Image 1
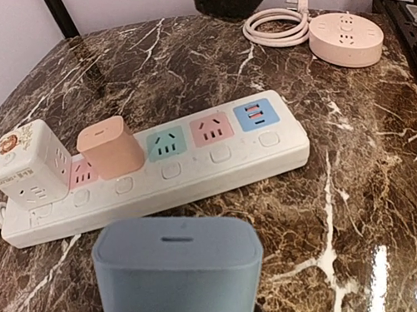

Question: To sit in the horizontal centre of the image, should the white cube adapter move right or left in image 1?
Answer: Right.

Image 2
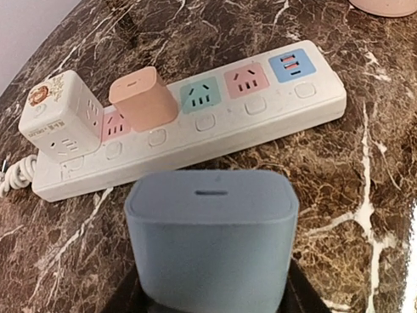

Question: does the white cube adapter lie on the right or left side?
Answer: Left.

